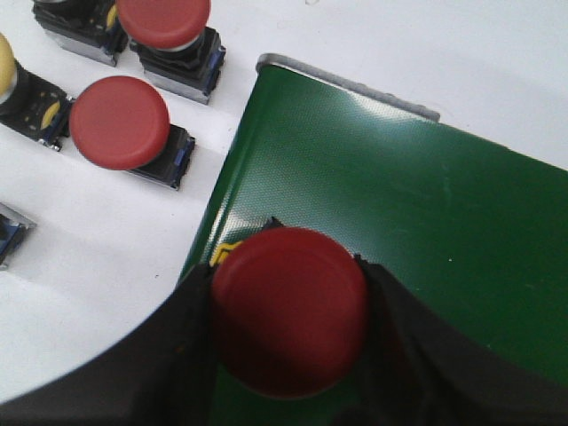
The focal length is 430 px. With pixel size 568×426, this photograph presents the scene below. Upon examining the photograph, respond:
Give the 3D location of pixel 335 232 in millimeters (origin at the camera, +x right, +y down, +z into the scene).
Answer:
(21, 16, 178)

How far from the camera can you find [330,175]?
18.1 centimetres

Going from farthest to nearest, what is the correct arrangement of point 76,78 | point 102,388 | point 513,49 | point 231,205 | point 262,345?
point 513,49
point 76,78
point 231,205
point 262,345
point 102,388

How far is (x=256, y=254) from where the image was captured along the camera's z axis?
10.7 cm

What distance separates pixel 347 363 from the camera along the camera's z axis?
0.10 meters

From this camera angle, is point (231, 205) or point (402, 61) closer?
point (231, 205)

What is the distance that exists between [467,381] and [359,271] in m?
0.05

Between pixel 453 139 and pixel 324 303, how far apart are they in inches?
4.45

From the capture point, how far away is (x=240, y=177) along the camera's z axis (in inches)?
7.04

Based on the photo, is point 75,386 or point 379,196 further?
point 379,196

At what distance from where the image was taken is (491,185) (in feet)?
0.60

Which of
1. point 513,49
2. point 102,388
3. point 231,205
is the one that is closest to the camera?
point 102,388

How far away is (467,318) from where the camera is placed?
17.7 cm

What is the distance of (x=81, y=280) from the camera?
9.24 inches

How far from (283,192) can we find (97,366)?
4.56 inches

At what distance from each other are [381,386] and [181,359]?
46 millimetres

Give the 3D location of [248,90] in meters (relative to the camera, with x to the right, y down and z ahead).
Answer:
(-0.021, -0.060, 0.254)

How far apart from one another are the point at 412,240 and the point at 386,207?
0.056 ft

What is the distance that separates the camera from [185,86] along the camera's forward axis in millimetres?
230

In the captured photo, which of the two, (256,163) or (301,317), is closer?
(301,317)

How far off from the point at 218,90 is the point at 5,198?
130 mm

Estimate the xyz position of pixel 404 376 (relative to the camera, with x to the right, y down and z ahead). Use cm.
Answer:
(2.3, 3.5, 8.3)

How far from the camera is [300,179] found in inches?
7.08
